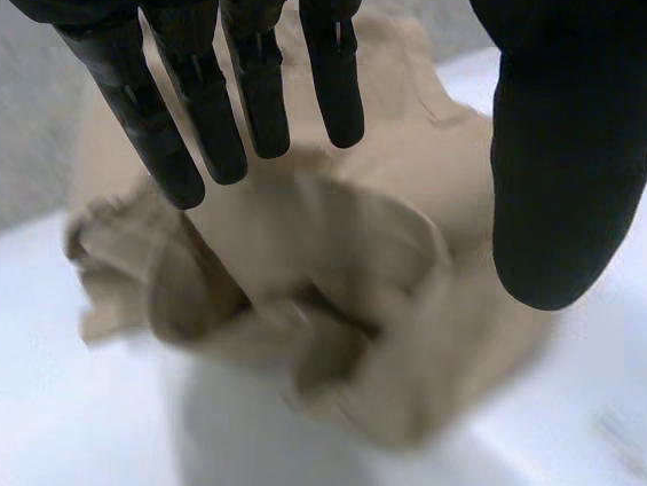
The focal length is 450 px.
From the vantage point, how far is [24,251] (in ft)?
1.808

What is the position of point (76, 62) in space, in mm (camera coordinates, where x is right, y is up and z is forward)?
(-330, 241, 607)

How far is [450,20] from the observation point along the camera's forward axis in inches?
32.81

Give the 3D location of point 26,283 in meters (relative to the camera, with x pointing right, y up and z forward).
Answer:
(-0.313, -0.043, 0.476)

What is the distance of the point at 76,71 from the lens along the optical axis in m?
0.610

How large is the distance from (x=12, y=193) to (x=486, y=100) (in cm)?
70.2

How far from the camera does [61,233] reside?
1.878ft

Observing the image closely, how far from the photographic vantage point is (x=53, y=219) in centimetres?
61.5

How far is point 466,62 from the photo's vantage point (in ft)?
2.775

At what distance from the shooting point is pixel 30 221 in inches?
25.17

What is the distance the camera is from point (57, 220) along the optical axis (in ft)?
1.990

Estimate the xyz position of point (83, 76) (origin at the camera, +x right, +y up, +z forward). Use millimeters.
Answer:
(-326, 226, 616)

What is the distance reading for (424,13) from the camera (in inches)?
31.70
